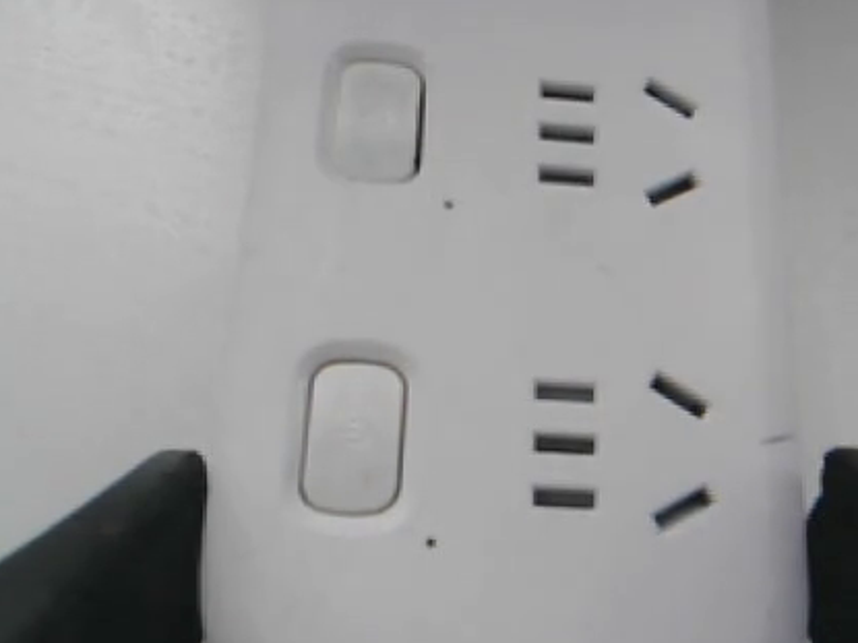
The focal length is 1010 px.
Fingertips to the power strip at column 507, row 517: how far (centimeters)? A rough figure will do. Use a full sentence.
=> The straight-line distance between the gripper tips and the power strip at column 507, row 517 is 1cm.
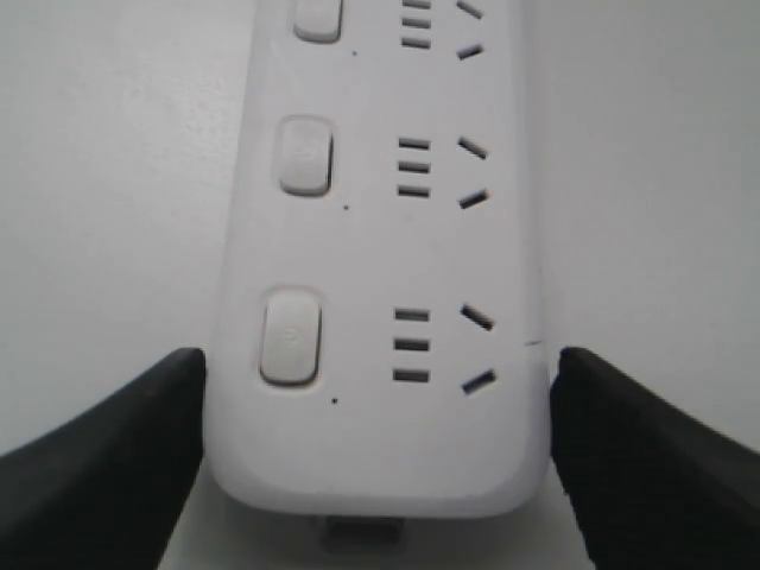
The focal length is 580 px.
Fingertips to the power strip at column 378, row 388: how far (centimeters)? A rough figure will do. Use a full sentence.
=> The straight-line distance between the gripper tips and the power strip at column 378, row 388 is 1cm.
